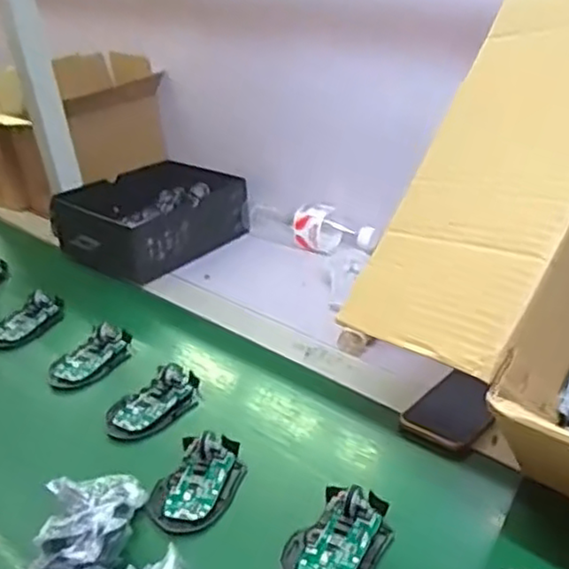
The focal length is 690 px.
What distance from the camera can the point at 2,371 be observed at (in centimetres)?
82.0

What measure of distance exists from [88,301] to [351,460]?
1.535 ft

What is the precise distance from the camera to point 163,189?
1173 mm

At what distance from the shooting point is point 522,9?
2.030ft

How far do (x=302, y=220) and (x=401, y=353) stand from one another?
0.31m

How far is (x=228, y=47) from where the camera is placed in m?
1.04

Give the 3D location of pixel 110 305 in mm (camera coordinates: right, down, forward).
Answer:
(-236, 34, 942)

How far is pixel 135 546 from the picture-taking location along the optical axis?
1.871 ft

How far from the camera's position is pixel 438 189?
0.62 metres

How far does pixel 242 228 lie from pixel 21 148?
0.39 metres

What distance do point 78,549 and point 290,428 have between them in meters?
0.25

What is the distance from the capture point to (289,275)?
37.68 inches

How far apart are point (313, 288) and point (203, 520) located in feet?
1.34

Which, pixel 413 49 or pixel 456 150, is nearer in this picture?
pixel 456 150

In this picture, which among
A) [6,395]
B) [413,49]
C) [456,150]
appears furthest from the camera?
[413,49]

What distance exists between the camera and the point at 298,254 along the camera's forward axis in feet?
3.29

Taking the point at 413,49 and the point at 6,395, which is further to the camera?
the point at 413,49

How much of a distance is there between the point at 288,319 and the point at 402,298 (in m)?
0.30

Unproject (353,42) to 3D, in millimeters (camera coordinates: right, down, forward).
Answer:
(96, -325, 1003)

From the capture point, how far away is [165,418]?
28.19 inches

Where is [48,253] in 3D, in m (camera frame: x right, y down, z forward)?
(-0.350, -0.039, 1.046)

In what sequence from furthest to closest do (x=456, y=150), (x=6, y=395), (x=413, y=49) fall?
(x=413, y=49)
(x=6, y=395)
(x=456, y=150)
